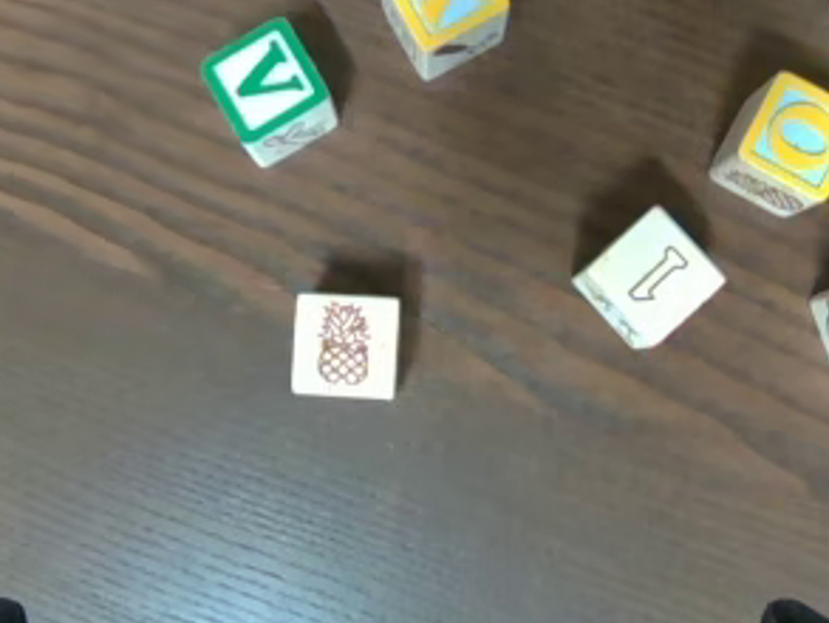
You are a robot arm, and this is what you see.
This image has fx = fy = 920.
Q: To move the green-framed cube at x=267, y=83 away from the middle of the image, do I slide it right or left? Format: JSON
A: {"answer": "left"}
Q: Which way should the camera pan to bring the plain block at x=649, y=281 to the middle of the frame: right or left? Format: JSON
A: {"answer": "right"}
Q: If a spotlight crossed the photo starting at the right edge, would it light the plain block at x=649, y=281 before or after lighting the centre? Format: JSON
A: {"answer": "before"}
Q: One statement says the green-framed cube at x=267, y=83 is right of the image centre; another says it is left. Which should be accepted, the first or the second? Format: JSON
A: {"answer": "the second"}
